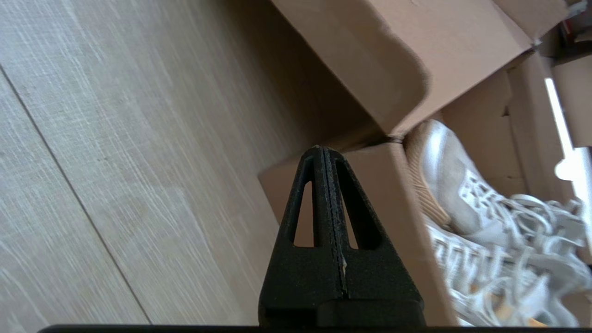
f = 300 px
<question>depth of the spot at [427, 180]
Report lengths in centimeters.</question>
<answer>Approx. 27.0 cm</answer>
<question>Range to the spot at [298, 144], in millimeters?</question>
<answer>Approx. 286 mm</answer>
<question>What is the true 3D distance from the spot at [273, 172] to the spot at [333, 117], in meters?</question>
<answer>Approx. 0.104 m</answer>
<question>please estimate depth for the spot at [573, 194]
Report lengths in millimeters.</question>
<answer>Approx. 322 mm</answer>
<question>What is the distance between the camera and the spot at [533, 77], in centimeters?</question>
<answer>Approx. 31.0 cm</answer>
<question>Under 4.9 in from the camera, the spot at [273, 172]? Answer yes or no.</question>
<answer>No</answer>
